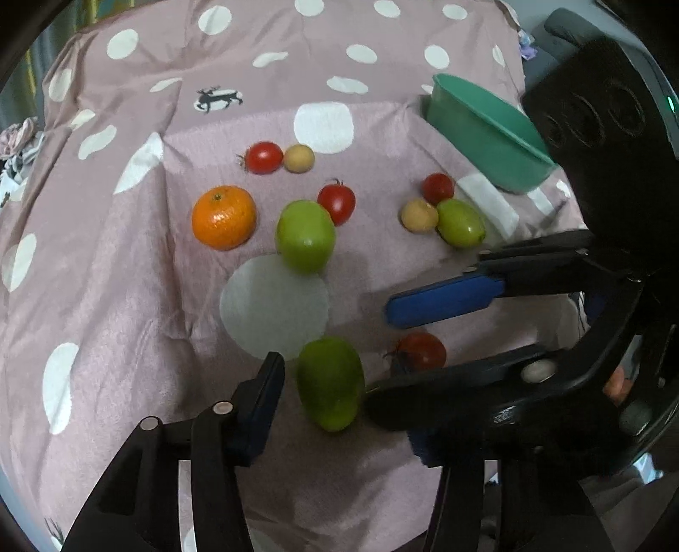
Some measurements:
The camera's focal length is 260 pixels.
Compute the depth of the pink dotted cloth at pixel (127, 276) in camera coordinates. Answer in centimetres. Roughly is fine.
12

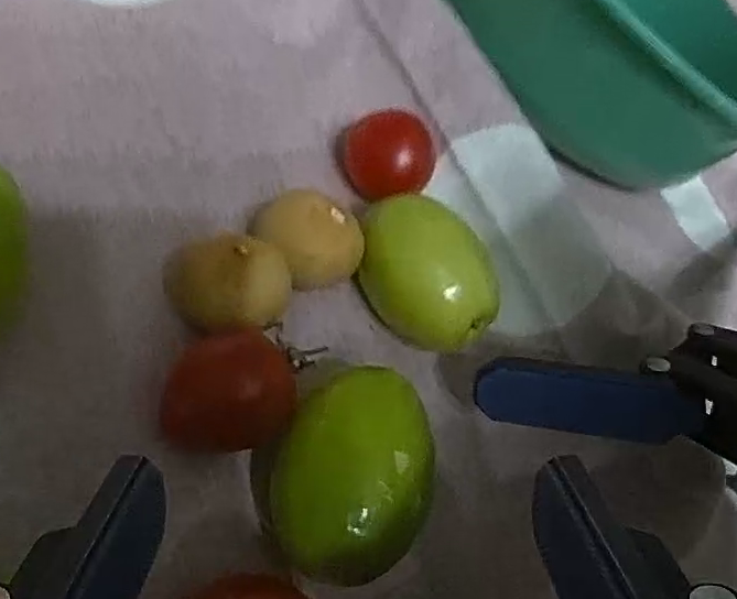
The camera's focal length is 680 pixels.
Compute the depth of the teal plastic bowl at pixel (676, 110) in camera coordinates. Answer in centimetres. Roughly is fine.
24

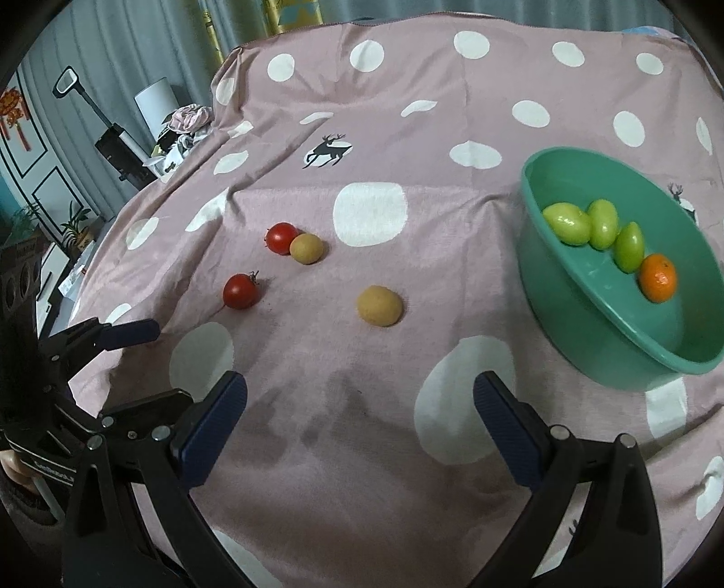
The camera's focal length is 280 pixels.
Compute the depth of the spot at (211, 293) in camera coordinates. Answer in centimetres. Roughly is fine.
23

